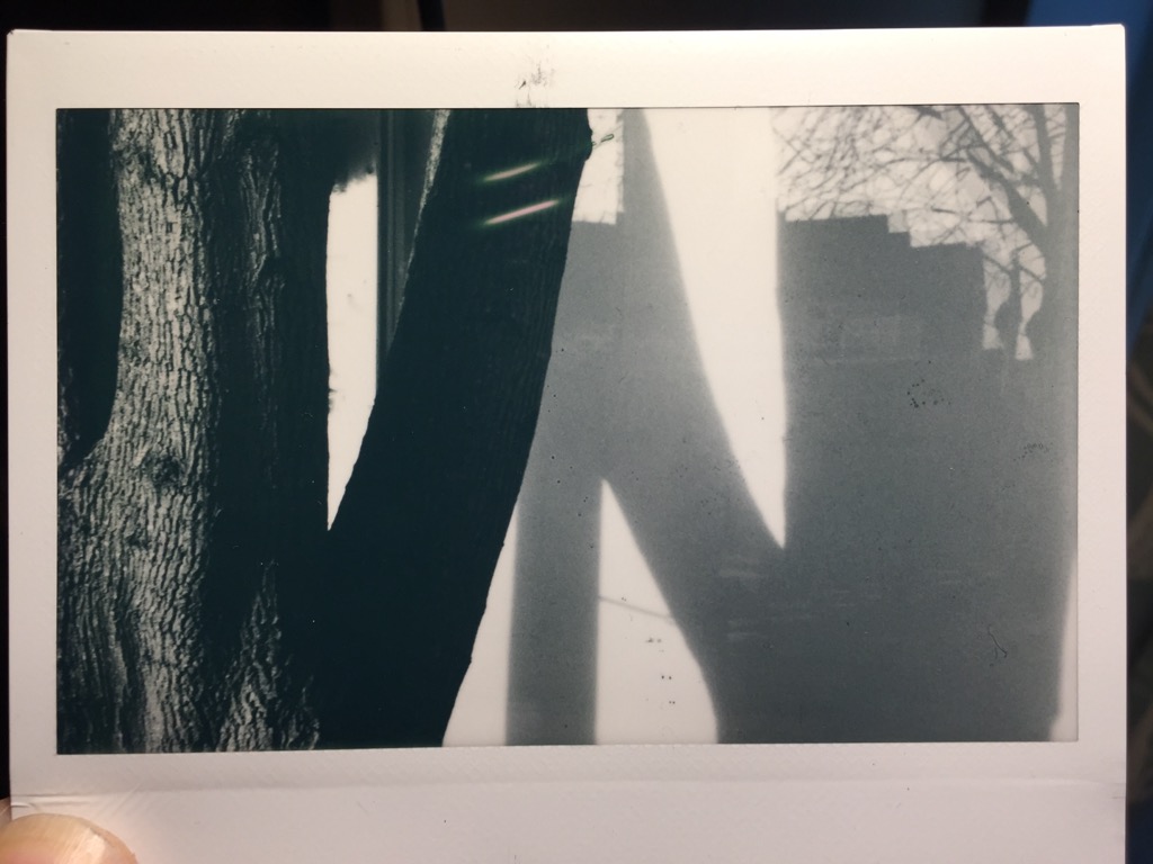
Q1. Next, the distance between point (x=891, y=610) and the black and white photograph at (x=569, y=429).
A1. 1.4 in

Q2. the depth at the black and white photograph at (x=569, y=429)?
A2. 3.2 in

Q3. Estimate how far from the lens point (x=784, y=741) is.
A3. 3.2 in

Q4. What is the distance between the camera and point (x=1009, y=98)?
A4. 3.2 in

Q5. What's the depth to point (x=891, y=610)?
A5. 3.2 in

